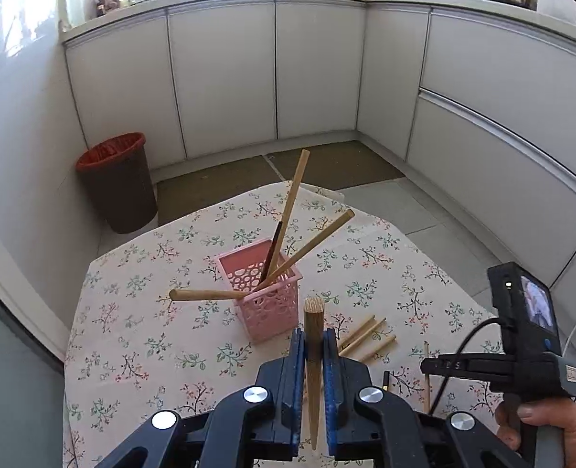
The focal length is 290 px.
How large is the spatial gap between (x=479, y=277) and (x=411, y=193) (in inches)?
17.85

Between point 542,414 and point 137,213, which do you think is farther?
point 137,213

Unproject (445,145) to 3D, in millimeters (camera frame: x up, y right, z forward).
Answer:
(314, 522, 868)

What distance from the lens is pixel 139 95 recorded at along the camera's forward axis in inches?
36.28

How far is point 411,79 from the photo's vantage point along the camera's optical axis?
909mm

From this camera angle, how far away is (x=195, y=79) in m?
0.97

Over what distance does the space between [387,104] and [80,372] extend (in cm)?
128.1

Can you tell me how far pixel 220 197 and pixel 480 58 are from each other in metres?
1.00

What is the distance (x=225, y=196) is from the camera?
108.6cm

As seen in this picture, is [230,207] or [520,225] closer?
[230,207]

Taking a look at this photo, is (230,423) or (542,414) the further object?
(542,414)

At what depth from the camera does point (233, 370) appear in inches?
12.84

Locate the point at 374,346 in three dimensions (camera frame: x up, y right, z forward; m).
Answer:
(-0.141, 0.108, 0.340)

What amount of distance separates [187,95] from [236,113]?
0.22 m

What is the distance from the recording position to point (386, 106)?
1098mm

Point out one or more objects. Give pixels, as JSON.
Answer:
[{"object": "wooden chopstick", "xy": [314, 360]}]

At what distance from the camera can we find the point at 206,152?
1196 mm

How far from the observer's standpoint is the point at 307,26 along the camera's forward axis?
3.186 ft
